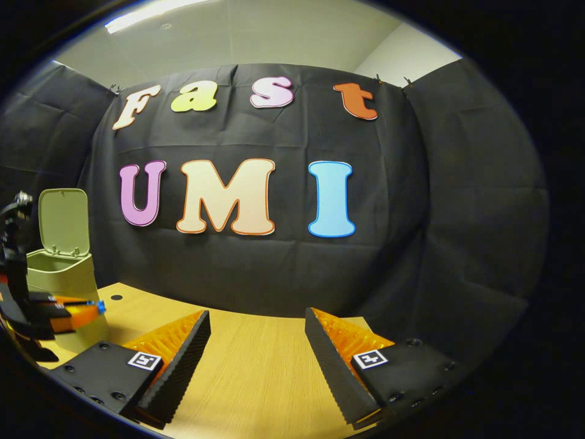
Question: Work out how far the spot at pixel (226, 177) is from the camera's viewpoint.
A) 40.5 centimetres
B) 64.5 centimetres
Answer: B

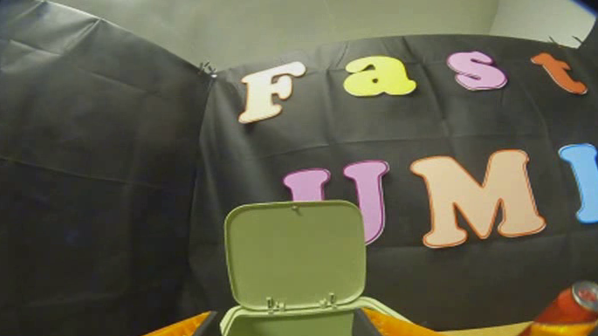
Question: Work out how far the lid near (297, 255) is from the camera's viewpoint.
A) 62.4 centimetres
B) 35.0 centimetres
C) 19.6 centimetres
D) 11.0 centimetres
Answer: B

